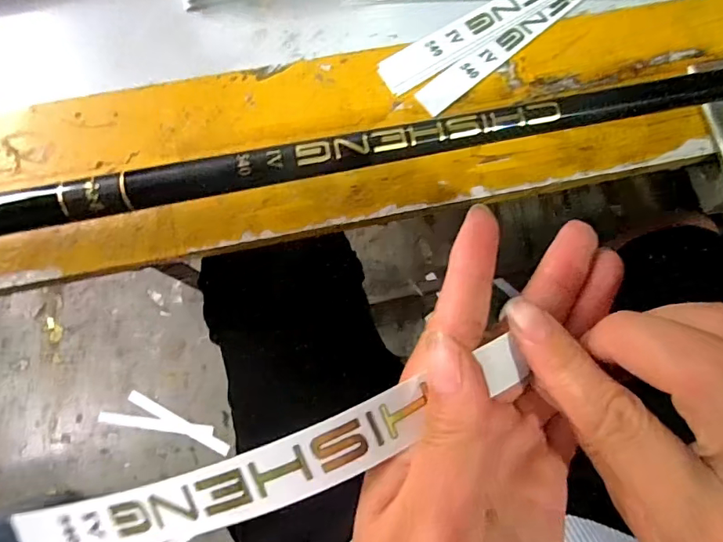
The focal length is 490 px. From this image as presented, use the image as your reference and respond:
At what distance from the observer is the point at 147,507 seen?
165 mm

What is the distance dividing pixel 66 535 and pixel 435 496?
14.0 centimetres

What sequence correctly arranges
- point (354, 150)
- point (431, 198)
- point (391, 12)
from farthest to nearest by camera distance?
point (391, 12)
point (431, 198)
point (354, 150)

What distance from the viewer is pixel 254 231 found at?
279 mm

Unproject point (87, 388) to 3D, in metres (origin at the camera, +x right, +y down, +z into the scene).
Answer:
(-0.528, 0.227, 0.973)

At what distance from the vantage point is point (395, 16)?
0.310 meters

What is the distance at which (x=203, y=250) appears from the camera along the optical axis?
0.913ft

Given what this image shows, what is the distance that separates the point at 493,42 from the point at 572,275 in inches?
7.74

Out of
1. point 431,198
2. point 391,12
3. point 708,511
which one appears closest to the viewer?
point 708,511

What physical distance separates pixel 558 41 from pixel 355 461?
281 mm

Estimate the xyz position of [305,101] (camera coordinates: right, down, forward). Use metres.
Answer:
(-0.034, -0.104, 0.299)

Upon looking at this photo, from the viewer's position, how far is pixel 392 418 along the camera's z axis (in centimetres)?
15.4

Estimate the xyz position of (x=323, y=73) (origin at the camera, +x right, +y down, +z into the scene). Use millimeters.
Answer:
(-23, -123, 302)

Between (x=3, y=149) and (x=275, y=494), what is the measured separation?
0.894ft

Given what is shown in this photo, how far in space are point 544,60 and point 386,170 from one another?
12.4 centimetres

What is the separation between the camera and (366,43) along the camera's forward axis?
306 mm

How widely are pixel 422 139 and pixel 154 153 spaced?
159 mm

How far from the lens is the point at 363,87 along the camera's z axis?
0.299 metres

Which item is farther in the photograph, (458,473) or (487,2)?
(487,2)

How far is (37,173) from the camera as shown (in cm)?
29.3

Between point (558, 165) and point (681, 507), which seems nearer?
point (681, 507)

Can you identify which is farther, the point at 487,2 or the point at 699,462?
the point at 487,2

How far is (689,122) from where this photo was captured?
0.282 m
